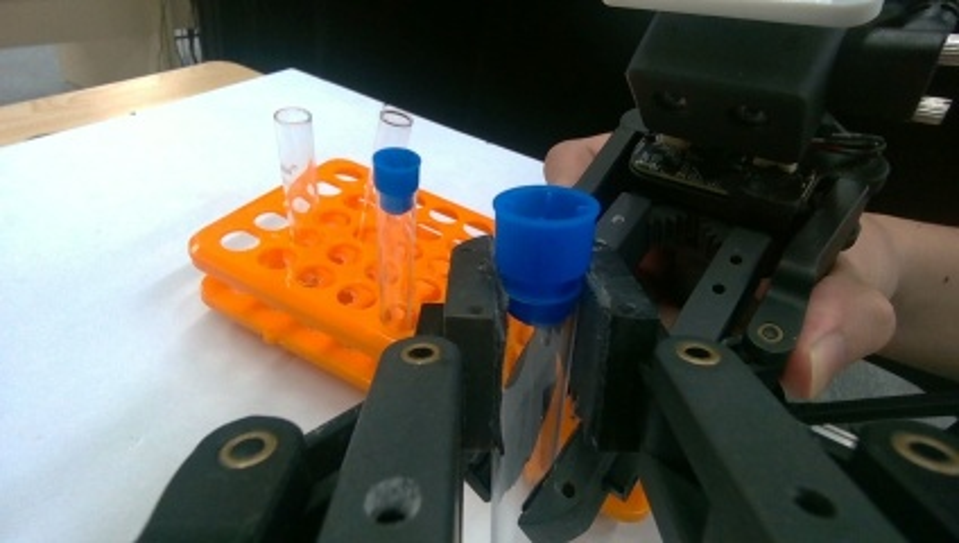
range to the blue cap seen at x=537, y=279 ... 0.089m
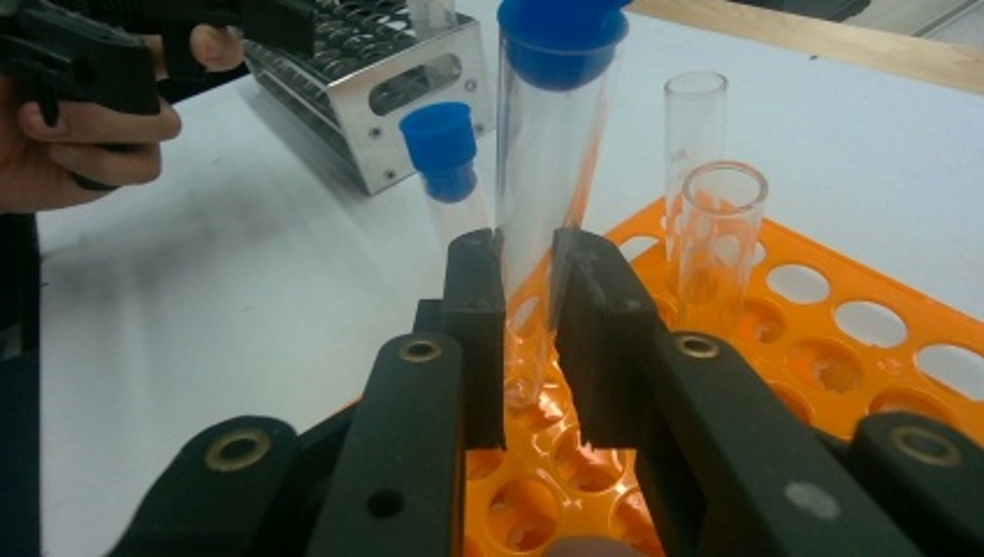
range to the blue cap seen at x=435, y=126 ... 0.110m
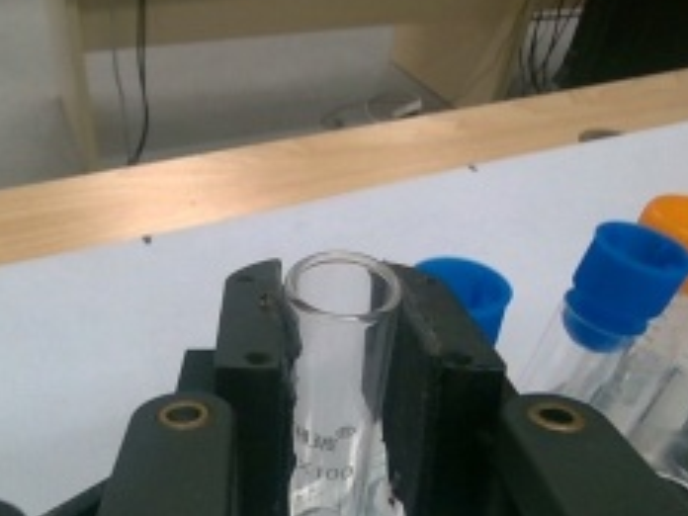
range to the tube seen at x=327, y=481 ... 0.092m
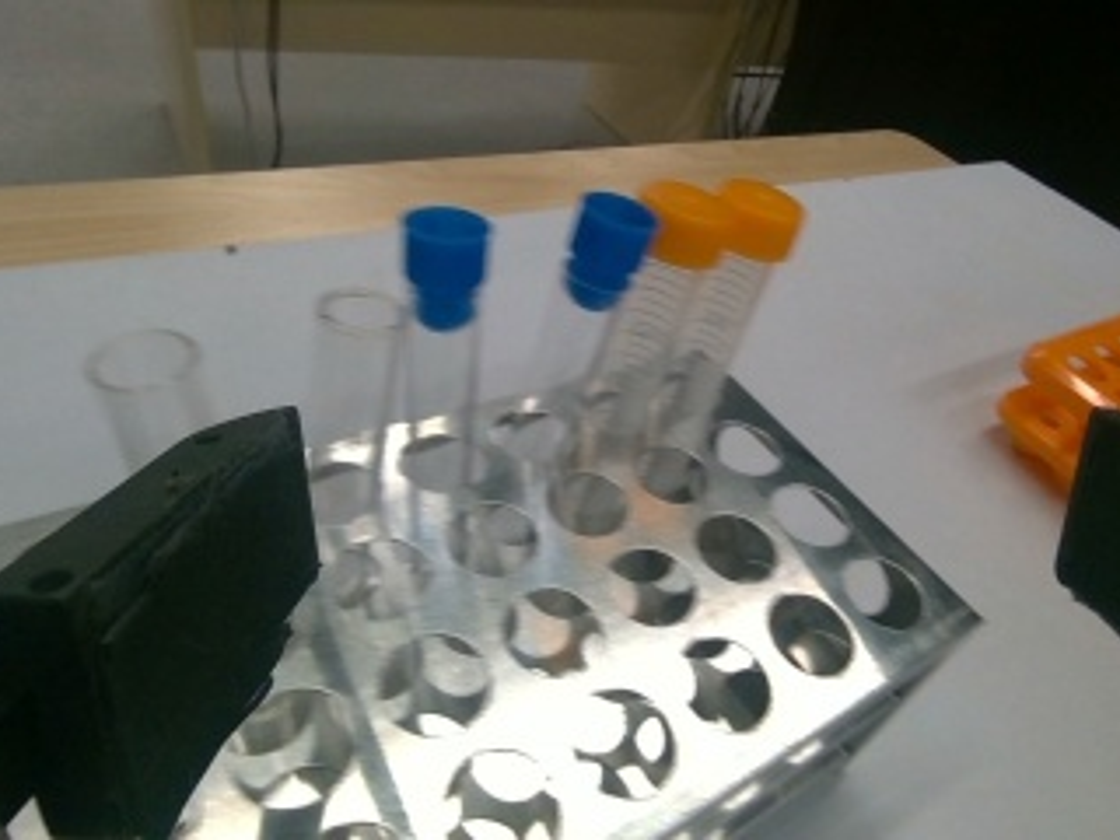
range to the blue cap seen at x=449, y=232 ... 0.134m
